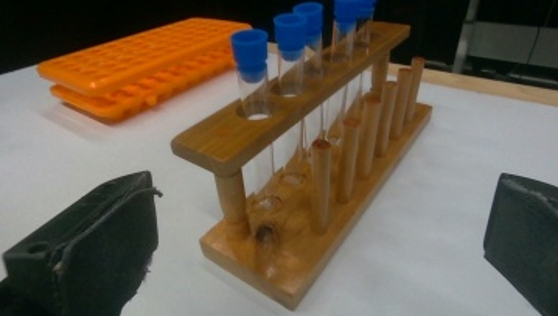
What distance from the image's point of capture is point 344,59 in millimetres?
227

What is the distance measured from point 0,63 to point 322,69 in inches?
42.57

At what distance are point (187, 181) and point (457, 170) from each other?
21.3 cm

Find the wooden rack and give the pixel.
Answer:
(306, 184)

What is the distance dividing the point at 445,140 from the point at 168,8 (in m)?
1.43

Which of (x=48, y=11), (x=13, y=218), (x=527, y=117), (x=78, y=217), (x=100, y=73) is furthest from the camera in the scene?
(x=48, y=11)

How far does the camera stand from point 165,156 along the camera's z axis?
0.996 ft

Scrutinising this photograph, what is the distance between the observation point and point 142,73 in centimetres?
35.7

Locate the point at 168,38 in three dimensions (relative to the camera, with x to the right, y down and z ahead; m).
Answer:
(-0.145, -0.157, 0.449)

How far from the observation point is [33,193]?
0.888 feet

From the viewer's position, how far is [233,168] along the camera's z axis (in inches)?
5.77

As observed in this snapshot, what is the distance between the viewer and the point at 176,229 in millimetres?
228

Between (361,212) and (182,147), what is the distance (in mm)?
126

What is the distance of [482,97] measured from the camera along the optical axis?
0.36 meters

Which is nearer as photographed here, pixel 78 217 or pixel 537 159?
pixel 78 217

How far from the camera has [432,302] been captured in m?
0.17

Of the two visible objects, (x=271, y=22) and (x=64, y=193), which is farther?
(x=271, y=22)

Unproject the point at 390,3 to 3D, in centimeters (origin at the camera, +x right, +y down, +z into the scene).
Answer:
(60.5, -83.1, 182.6)
